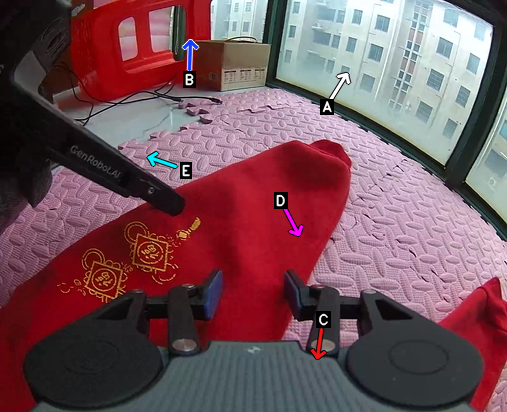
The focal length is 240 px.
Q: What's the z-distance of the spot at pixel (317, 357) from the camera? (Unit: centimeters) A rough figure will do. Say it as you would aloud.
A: five centimetres
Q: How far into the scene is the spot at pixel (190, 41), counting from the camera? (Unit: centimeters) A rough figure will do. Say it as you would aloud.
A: fifty-four centimetres
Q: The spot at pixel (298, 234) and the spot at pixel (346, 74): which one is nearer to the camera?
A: the spot at pixel (298, 234)
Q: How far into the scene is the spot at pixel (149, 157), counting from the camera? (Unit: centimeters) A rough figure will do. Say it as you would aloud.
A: twenty-nine centimetres
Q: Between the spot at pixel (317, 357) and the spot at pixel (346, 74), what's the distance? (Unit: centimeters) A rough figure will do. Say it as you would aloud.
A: sixty-four centimetres
